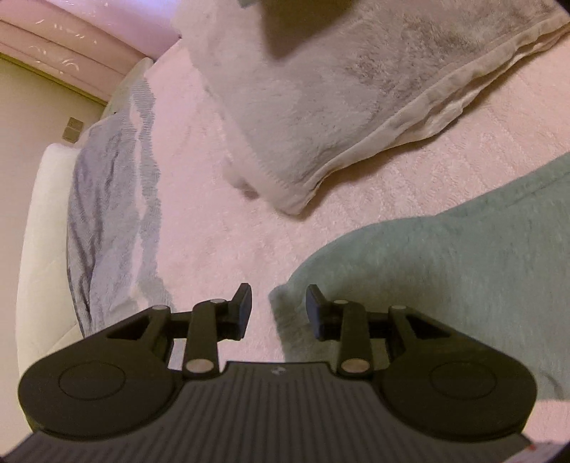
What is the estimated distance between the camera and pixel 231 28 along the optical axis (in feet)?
0.69

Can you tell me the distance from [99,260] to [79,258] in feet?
0.25

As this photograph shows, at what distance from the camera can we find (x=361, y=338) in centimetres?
7.5

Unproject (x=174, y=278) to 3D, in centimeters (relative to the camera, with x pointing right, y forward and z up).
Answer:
(-16.6, 38.2, -7.6)

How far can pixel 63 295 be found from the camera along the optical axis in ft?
1.65

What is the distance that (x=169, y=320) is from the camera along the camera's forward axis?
0.09 m

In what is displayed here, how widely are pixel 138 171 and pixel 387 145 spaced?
52.6cm

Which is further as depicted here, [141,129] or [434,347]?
[141,129]

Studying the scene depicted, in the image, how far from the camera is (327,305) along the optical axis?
10.4cm

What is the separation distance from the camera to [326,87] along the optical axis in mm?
195

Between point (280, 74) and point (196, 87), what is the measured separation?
0.37 metres

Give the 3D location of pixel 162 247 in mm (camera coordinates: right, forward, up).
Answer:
(-199, 413, -31)

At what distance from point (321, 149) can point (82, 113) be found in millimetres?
1490

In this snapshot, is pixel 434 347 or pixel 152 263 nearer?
pixel 434 347

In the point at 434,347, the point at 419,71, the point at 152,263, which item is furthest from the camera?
the point at 152,263

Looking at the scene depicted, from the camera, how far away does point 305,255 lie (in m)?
0.28

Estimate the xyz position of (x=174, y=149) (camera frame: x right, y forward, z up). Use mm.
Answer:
(-204, 462, 152)

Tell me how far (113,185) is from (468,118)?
2.481 ft

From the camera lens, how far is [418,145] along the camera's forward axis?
0.23 m

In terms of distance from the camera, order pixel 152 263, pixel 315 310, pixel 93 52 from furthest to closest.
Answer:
pixel 93 52 > pixel 152 263 > pixel 315 310

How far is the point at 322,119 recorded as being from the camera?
0.682 ft

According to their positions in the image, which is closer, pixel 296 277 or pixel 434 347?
pixel 434 347

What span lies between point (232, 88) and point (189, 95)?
1.070 feet
